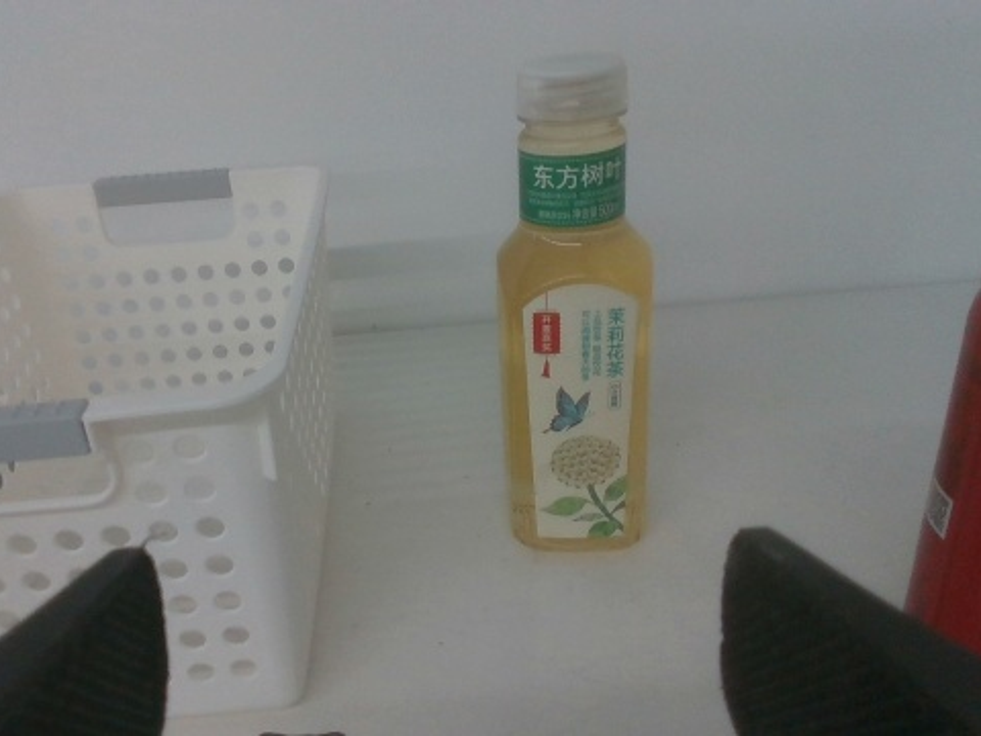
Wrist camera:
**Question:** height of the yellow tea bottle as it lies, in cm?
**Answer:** 20.3cm

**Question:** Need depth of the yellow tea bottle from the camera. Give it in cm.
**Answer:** 34.0cm

